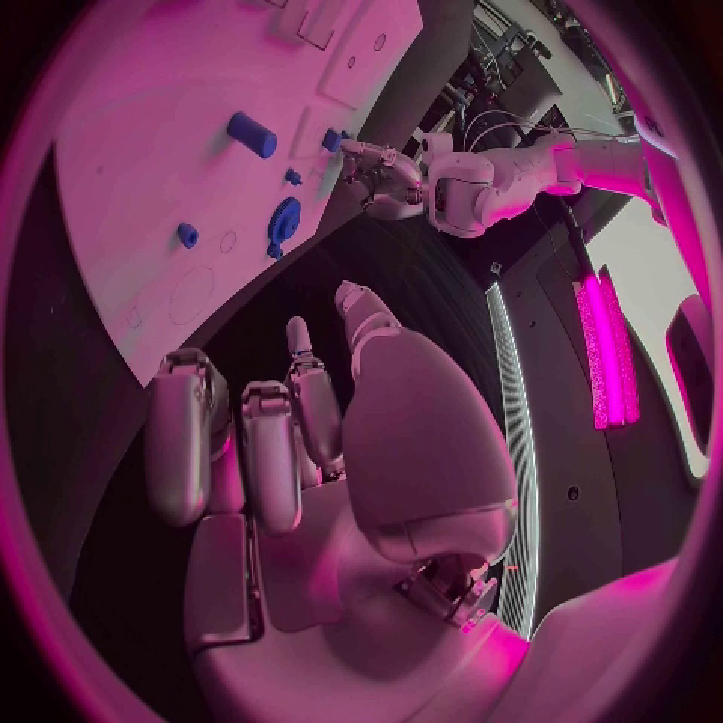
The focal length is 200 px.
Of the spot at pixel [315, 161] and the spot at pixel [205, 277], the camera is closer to the spot at pixel [205, 277].
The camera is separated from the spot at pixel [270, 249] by 0.28 m.
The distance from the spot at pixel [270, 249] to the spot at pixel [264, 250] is 0.01 m.
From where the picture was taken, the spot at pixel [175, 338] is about 0.18 m away.
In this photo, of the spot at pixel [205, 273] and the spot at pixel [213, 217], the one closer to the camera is the spot at pixel [213, 217].
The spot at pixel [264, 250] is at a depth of 0.27 m.
